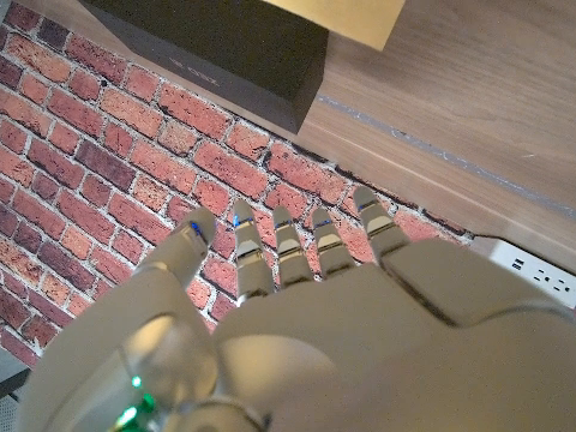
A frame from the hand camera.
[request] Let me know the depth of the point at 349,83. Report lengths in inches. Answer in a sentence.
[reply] The distance between the lens and the point at 349,83 is 10.0 in.
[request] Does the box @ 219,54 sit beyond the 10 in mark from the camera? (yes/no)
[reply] no
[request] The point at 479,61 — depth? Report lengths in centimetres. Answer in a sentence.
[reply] The point at 479,61 lies at roughly 16.8 cm from the camera.
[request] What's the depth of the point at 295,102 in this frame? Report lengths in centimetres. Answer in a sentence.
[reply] From the viewpoint of this photo, the point at 295,102 is 20.8 cm away.
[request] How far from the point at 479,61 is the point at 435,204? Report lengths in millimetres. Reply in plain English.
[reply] Straight-line distance, the point at 435,204 to the point at 479,61: 358 mm.
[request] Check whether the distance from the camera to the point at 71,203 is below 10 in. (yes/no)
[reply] no
